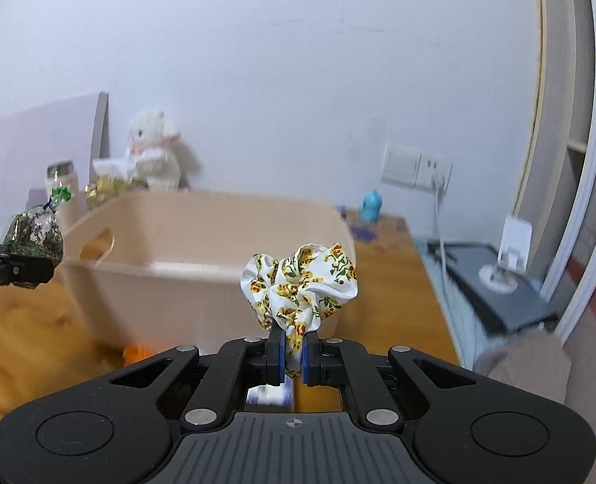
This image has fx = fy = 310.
### How far does the point at (278,367) lie from the point of view of this shot, in millimeters? No need to be exact.
92

### How far apart, point to point, are the point at (308,399) and the point at (513,80), in millimeters? No need to be exact.
821

### Distance of the point at (322,116) relative to the point at (278,367), in millimeters? No need to be exact.
679

### From where this photo was taken, how far away is the point at (431,335), in millimeters? No need to be exact.
355

### What's the depth to the point at (320,207), in millimeters? No need to be exact.
397

### How far from the camera would you say the point at (351,224) is, in millimeters? No need to be exact.
668

